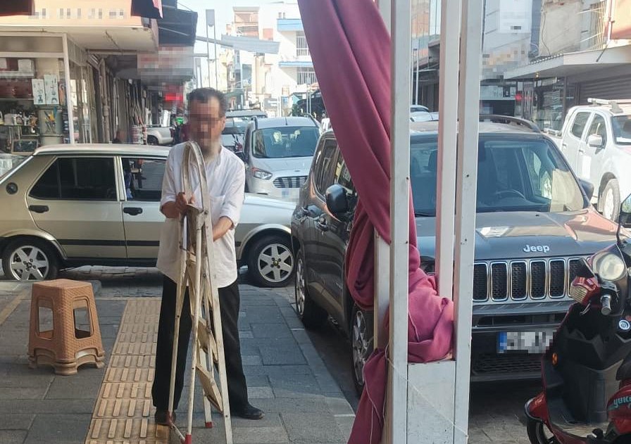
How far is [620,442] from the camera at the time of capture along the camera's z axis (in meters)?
2.96

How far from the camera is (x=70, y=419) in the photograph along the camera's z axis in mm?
4004

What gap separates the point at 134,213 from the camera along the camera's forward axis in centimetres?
777

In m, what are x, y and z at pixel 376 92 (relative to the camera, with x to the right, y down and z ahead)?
(0.23, -0.49, 2.49)

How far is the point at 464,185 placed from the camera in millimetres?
2439

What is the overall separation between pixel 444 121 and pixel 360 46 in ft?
1.66

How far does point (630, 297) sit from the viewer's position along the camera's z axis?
342 cm

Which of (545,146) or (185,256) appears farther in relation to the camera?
(545,146)

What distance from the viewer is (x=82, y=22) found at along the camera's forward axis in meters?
12.2

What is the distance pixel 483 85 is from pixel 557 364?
1836cm

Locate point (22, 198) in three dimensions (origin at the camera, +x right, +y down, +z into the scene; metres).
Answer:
(-3.39, -0.27, 7.70)

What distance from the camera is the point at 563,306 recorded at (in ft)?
14.2

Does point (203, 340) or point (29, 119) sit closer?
point (203, 340)

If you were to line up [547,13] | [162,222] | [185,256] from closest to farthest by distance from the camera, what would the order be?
[185,256], [162,222], [547,13]

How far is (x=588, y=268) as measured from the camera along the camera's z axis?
357 cm

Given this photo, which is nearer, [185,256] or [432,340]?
[432,340]

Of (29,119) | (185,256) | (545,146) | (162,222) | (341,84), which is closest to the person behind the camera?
(341,84)

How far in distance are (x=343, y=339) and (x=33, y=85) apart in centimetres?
965

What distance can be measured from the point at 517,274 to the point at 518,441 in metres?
1.05

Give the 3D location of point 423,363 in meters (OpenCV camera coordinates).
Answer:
(0.41, 0.54, 2.55)

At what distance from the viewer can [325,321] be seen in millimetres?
6590

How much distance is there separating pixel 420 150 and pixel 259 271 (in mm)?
3501

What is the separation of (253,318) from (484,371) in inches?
117
